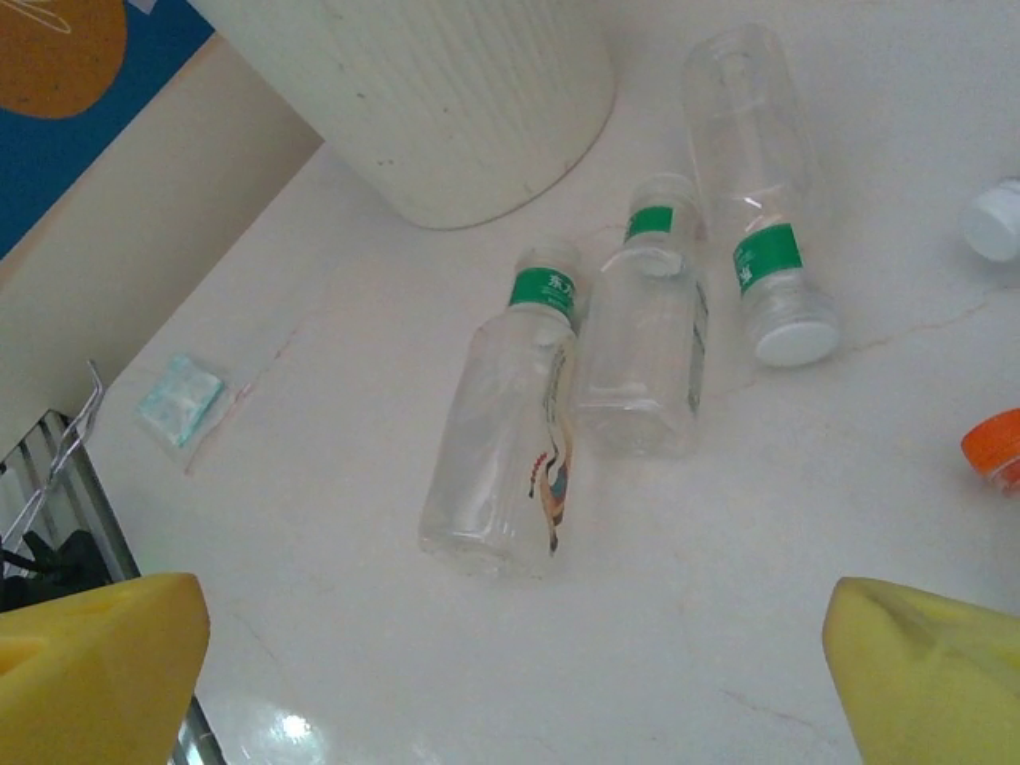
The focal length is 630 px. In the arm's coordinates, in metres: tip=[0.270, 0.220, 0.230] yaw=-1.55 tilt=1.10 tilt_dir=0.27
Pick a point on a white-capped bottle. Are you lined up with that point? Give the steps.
White-capped bottle: pixel (498, 494)
Where the gripper would land if lowered straight down: (737, 720)
Gap right in the image ≈ -0.080 m
Gap up in the image ≈ 0.090 m
Image right, in the arm's axes = (cos(yaw), sin(yaw)) = (cos(-1.55), sin(-1.55)) = (0.021, -1.000)
Image up, in the arm's axes = (-sin(yaw), cos(yaw)) = (1.000, 0.021)
Move = gap right × image right + gap up × image up = -0.080 × (0.021, -1.000) + 0.090 × (1.000, 0.021) = (0.088, 0.082) m
Target = tip + move = (0.270, 0.220) + (0.088, 0.082) = (0.358, 0.302) m
Distance to move = √(0.088² + 0.082²) = 0.120 m
Lined up (within 0.02 m)? 0.120 ≥ 0.02, so no
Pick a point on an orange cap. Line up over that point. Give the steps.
Orange cap: pixel (990, 445)
Where the gripper would land if lowered straight down: (737, 720)
Gap right in the image ≈ 0.113 m
Gap up in the image ≈ 0.085 m
Image right, in the arm's axes = (cos(yaw), sin(yaw)) = (cos(-1.55), sin(-1.55)) = (0.021, -1.000)
Image up, in the arm's axes = (-sin(yaw), cos(yaw)) = (1.000, 0.021)
Move = gap right × image right + gap up × image up = 0.113 × (0.021, -1.000) + 0.085 × (1.000, 0.021) = (0.087, -0.111) m
Target = tip + move = (0.270, 0.220) + (0.087, -0.111) = (0.357, 0.109) m
Distance to move = √(0.087² + (-0.111)²) = 0.141 m
Lined up already (within 0.02 m)? 0.141 ≥ 0.02, so no
